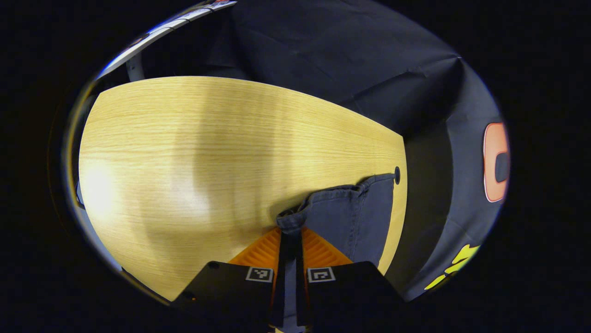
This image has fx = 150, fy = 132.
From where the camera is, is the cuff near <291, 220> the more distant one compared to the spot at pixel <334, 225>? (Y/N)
N
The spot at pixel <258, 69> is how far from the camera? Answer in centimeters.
52.0
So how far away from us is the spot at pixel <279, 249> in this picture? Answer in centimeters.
10.2
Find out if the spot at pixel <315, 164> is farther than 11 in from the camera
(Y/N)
N
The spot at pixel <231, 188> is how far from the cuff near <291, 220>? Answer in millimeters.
69
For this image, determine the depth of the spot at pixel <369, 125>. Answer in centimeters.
27.5
